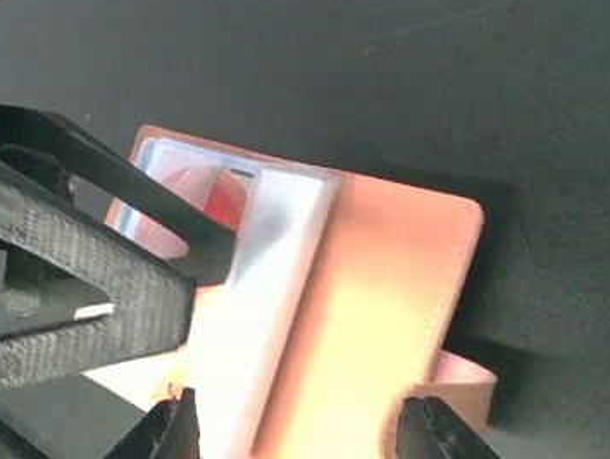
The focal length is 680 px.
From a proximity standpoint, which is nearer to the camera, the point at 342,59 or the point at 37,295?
the point at 37,295

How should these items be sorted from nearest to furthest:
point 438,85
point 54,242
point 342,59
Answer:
point 54,242, point 438,85, point 342,59

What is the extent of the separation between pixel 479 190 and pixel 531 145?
20 mm

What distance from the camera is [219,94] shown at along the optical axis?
26.9 cm

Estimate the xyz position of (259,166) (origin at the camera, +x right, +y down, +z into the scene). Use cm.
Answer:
(-1.5, -2.1, 22.3)

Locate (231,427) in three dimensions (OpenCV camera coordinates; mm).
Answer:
(-21, 57, 197)

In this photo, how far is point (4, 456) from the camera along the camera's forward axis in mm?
300

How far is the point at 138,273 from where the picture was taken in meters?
0.13

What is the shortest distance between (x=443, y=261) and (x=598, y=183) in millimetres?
48

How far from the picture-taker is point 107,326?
0.13 m

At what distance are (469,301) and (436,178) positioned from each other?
39 mm

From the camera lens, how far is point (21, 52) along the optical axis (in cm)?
35.4

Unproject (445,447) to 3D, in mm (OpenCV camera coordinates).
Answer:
(15, 24, 75)

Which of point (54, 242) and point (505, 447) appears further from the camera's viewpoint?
point (505, 447)

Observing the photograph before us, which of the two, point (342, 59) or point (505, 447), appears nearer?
point (505, 447)

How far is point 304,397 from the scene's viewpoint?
20.0 cm

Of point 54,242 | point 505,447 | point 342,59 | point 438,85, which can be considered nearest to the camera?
point 54,242

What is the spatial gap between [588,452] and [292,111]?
146mm

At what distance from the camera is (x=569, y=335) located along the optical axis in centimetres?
18.4

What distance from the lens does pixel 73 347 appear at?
0.13 m

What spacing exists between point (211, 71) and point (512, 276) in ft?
0.49

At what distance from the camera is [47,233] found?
0.13 meters

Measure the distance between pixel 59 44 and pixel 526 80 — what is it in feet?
0.79
